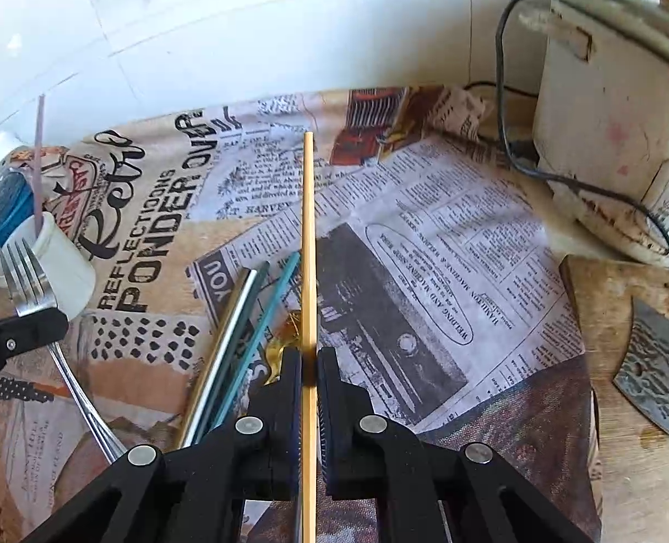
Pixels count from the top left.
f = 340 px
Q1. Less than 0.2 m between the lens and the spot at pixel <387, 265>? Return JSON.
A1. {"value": false}

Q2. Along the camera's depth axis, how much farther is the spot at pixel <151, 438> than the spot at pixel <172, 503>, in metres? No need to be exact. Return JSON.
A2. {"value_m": 0.15}

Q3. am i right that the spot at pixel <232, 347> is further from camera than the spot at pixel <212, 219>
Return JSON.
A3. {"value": false}

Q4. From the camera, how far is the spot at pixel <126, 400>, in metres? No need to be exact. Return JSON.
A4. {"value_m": 0.23}

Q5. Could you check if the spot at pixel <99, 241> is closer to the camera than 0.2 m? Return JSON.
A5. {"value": false}

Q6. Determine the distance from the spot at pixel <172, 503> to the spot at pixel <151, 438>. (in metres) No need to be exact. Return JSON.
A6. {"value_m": 0.19}

